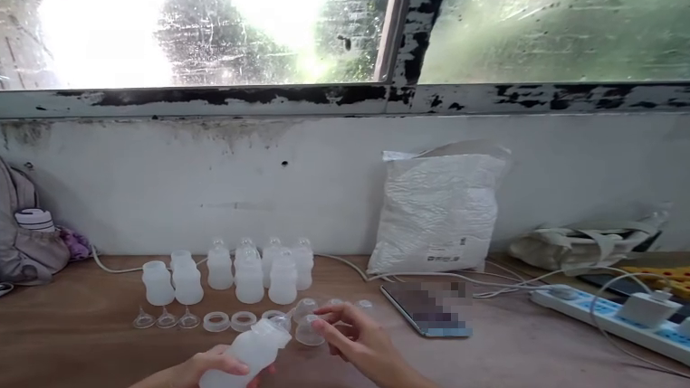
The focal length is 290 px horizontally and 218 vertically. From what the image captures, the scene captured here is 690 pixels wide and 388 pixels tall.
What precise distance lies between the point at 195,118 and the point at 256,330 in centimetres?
55.2

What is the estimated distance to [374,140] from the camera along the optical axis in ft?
2.27

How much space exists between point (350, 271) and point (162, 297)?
1.354 ft

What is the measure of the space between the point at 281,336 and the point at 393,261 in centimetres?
41.3

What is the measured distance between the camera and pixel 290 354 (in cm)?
35.7

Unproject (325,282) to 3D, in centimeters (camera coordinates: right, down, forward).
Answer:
(-3.2, 24.1, 59.1)

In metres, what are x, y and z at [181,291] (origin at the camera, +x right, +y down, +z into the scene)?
(-0.276, 0.224, 0.422)

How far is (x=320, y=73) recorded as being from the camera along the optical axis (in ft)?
18.35

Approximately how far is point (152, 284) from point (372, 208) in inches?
20.64

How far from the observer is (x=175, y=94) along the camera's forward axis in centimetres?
58.6

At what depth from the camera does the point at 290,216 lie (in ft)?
2.24

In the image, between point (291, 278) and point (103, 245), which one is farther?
point (103, 245)

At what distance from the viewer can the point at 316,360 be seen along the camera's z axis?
0.36 m

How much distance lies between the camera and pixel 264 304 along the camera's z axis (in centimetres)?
46.1

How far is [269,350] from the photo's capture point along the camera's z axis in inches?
10.12

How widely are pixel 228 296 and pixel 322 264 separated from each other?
271 millimetres

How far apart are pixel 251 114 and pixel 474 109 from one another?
1.626ft

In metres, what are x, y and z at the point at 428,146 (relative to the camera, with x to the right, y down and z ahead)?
(0.157, -0.120, 0.736)

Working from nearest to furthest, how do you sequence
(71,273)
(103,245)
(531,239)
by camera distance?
(71,273) → (103,245) → (531,239)

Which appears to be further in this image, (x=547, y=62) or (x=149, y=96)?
(x=547, y=62)

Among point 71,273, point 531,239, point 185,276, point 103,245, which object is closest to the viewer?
point 185,276

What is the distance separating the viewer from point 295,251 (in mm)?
514

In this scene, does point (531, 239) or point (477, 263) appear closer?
point (477, 263)
